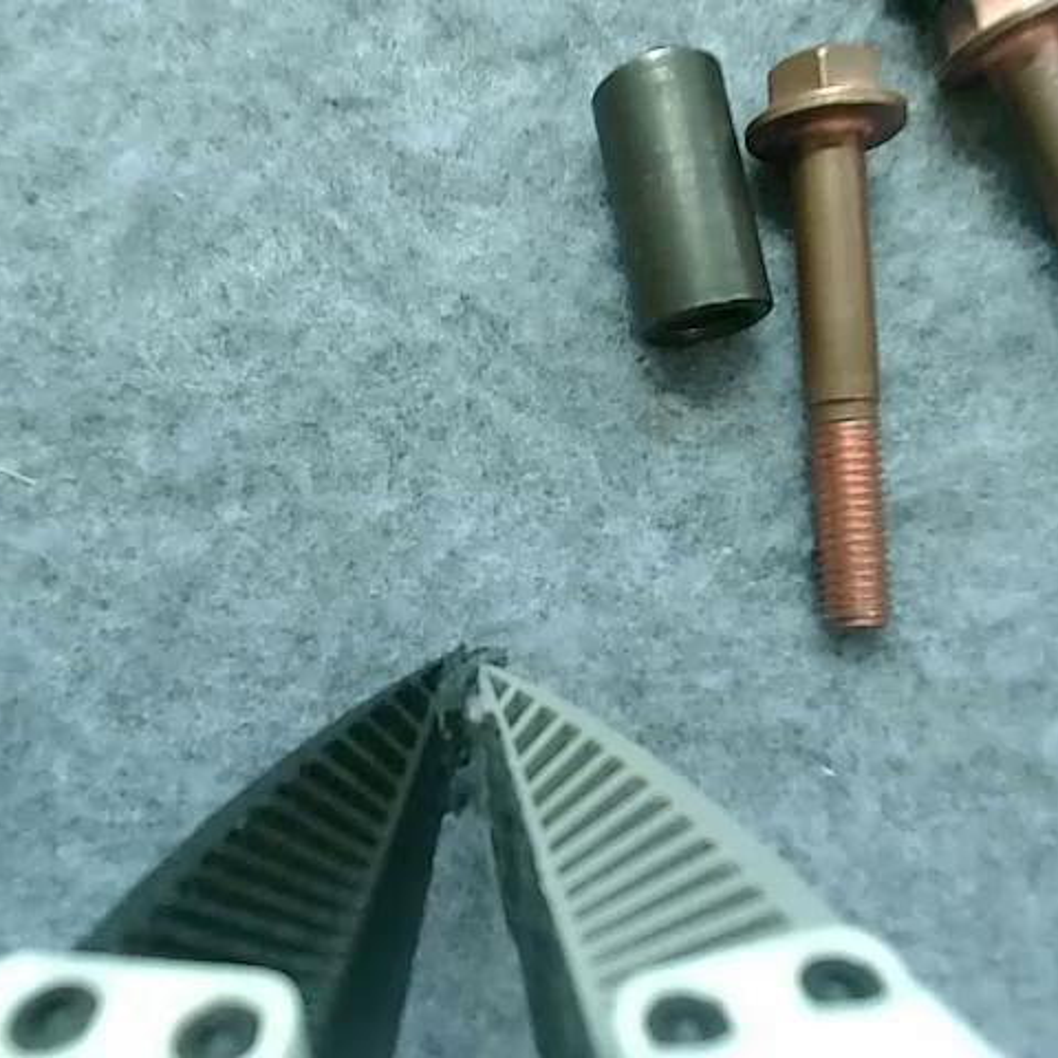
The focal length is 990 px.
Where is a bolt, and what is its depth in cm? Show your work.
Pixel: (834, 333)
Opposite edges: (813, 513), (828, 44)
Apparent size = sqrt((828 - 813)^2 + (513 - 44)^2) = 469 px
Physical size: about 5.9 cm
Depth = focal length * physical size / apparent size = 990 * 5.9 / 469 = 12.5 cm
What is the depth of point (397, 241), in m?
0.14
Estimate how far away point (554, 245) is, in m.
0.14
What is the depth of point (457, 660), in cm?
13.3
